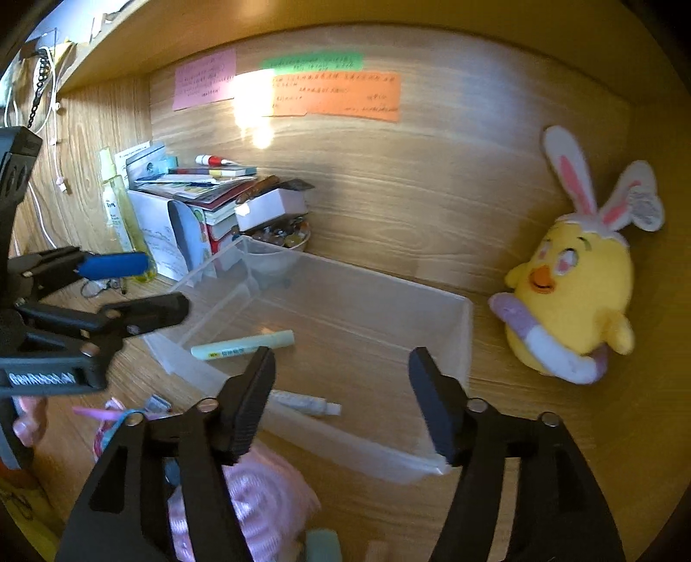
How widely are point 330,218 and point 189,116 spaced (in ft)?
1.04

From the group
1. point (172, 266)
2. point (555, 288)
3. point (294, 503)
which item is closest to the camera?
point (294, 503)

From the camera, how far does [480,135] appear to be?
244mm

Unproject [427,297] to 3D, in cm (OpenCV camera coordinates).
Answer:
(8.2, 1.0, 24.2)

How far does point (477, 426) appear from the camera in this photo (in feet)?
0.21

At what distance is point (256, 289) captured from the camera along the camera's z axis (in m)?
0.33

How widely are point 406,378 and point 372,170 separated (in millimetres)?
249

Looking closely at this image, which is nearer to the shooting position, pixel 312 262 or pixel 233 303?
pixel 312 262

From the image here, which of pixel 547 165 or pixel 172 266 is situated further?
pixel 172 266

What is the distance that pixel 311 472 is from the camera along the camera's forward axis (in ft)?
0.56

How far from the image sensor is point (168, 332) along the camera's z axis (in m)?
0.21

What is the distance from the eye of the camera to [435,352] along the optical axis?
10.58 inches

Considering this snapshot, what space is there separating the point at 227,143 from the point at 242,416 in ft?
1.37

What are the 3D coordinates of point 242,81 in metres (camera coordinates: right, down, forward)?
(-0.141, -0.299, 0.284)

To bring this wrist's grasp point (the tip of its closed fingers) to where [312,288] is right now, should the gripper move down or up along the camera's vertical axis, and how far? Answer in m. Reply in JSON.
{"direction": "up", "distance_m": 0.034}

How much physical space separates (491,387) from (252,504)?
9.52 inches

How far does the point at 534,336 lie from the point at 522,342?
0.049ft

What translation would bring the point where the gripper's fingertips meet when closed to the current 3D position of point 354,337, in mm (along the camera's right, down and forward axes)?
(15, 18, 155)

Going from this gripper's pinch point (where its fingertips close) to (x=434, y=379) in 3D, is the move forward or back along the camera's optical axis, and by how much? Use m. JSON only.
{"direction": "back", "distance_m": 0.042}

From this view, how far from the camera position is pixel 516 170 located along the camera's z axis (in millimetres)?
249

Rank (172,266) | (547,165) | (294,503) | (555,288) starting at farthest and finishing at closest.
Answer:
(172,266), (547,165), (555,288), (294,503)

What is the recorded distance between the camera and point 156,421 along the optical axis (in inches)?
2.45

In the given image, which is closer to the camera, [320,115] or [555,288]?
[555,288]

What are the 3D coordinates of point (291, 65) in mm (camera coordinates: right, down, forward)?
(-63, -290, 257)

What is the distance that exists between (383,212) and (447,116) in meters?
0.15

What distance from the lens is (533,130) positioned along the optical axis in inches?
8.35

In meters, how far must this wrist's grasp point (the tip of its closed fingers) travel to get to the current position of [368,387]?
0.12
